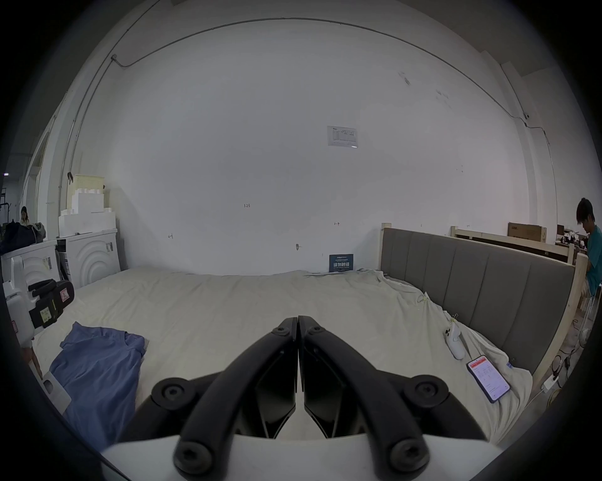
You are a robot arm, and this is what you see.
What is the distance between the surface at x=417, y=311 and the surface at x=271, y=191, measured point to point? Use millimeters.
~1056 millimeters
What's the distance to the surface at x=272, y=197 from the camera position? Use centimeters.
~115 centimeters
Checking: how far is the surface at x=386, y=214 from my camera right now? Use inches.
~48 inches
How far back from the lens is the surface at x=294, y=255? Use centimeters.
~121 centimeters
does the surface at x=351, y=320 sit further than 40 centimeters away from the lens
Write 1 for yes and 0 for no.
1
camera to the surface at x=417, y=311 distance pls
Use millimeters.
~562 millimeters
